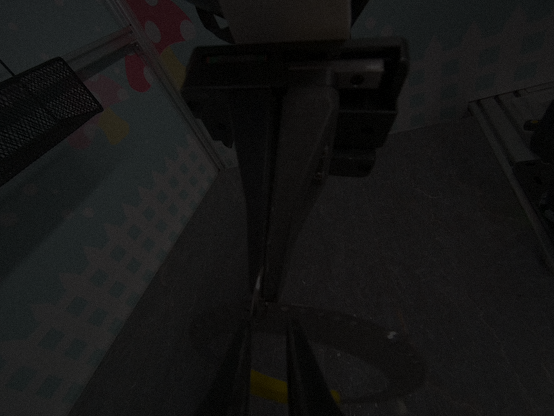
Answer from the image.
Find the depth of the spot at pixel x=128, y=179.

Around 57.7 centimeters.

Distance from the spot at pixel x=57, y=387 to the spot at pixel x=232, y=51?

Around 64.9 centimeters.

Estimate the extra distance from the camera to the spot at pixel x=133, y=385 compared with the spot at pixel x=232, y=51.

Around 29.2 centimeters.

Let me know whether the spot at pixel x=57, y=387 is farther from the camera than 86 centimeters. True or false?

False.

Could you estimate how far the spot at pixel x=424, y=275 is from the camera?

Around 33.7 centimeters.

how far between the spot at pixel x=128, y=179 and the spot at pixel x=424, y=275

Around 65.4 centimeters.

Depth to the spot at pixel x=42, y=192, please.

Around 43.3 centimeters.

